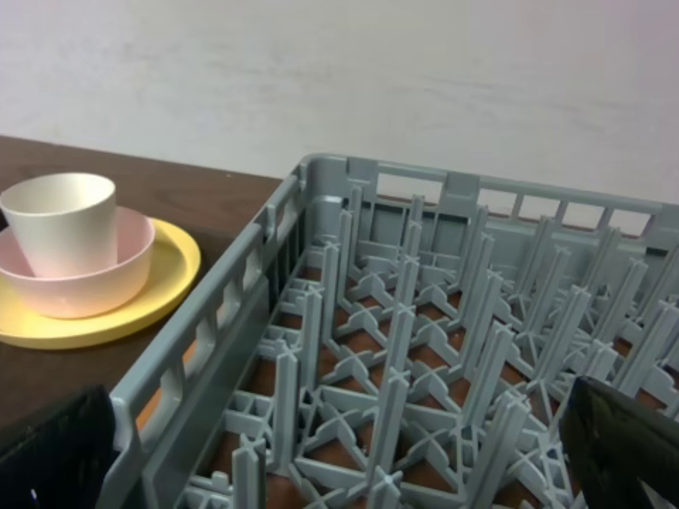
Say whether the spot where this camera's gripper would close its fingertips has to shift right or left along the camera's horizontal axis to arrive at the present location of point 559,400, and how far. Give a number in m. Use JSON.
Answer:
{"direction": "right", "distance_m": 0.045}

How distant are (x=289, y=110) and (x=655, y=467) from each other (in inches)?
22.29

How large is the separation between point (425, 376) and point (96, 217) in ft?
0.835

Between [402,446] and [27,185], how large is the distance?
0.324m

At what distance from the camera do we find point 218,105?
0.596 metres

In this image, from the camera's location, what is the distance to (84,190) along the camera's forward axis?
0.354 metres

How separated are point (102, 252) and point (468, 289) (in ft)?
0.943

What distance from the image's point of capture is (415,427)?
27.7 cm

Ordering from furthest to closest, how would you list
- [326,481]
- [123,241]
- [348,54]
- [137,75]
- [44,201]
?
1. [137,75]
2. [348,54]
3. [123,241]
4. [44,201]
5. [326,481]

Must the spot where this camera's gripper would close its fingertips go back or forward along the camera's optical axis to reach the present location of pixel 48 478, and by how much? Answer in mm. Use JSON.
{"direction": "back", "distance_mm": 20}

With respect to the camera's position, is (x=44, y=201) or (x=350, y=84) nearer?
(x=44, y=201)

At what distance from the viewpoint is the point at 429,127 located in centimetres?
55.4

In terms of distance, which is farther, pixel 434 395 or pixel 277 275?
pixel 277 275

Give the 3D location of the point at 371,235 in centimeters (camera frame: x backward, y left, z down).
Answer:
(-45.3, -3.1, -1.9)

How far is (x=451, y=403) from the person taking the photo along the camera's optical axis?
0.980ft

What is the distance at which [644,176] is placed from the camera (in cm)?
52.9

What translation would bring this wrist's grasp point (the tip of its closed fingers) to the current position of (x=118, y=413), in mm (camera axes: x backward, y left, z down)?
(-79, 83, 27)

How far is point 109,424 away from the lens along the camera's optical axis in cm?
9.6

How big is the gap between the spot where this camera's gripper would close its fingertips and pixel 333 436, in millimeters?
192

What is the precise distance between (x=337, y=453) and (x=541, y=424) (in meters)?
0.127

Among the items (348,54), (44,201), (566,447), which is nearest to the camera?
(566,447)

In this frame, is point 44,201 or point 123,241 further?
point 123,241

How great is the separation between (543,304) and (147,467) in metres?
0.303

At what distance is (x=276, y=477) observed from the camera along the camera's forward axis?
0.250 metres

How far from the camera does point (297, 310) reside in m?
0.374

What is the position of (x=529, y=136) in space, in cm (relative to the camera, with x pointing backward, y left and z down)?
(-53.5, -22.0, -13.7)

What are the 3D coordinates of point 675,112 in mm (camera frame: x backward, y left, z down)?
(-494, -359, -152)
